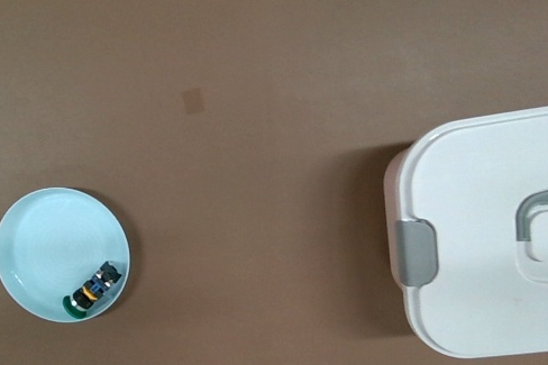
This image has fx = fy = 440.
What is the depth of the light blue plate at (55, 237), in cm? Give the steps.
Real size ≈ 18.3 cm
Opposite edges: (62, 188), (62, 321)
Size in the image = 321 − 188 = 133 px
Depth = focal length × real size ÷ size in the image = 440 × 18.3 ÷ 133 = 60.5 cm
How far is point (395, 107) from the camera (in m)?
0.54
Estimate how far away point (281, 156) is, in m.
0.56
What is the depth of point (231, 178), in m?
0.57
